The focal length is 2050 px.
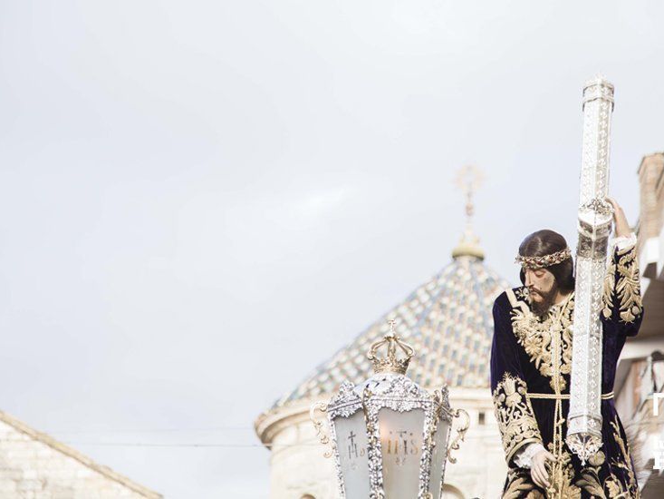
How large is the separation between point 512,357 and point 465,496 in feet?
101

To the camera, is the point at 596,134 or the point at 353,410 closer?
the point at 596,134

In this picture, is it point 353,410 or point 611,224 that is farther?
point 353,410

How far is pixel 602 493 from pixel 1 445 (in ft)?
98.8

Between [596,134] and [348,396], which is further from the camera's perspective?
[348,396]

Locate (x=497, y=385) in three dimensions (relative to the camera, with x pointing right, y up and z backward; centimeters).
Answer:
(69, -57, -854)

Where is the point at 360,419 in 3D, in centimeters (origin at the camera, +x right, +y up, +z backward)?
(14, -83, -1006)

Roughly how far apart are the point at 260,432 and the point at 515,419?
1341 inches

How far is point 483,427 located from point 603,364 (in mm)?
30774

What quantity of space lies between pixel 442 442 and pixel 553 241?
2.15 m

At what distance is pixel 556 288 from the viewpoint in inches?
337

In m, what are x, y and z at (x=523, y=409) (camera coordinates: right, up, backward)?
(0.78, -0.65, -8.37)

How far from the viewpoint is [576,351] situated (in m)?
8.06

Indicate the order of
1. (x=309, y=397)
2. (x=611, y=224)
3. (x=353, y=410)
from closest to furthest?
1. (x=611, y=224)
2. (x=353, y=410)
3. (x=309, y=397)

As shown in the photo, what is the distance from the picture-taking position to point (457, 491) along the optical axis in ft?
128

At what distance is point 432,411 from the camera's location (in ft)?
33.2

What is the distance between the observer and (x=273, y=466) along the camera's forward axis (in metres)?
41.9

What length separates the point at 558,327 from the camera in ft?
27.8

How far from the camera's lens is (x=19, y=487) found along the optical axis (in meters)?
37.3

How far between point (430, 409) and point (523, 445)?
6.13ft

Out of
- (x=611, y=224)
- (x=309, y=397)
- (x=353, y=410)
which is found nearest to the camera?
(x=611, y=224)

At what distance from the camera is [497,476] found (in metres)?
38.8

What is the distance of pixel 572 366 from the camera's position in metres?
8.19
